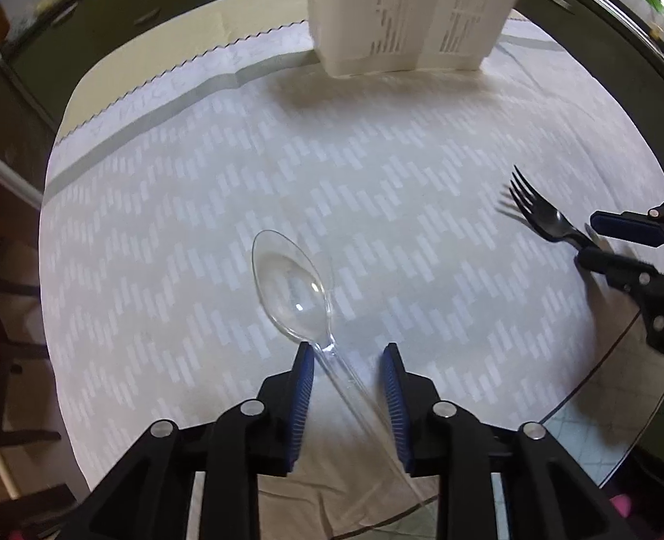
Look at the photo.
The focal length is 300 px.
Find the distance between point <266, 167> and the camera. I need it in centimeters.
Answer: 16 centimeters
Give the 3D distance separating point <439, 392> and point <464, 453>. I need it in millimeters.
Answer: 68 millimeters
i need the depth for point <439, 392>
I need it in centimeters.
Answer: 12 centimeters
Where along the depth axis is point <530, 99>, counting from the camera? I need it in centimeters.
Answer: 18 centimeters
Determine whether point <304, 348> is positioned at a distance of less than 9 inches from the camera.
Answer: Yep
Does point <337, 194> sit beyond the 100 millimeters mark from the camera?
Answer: Yep
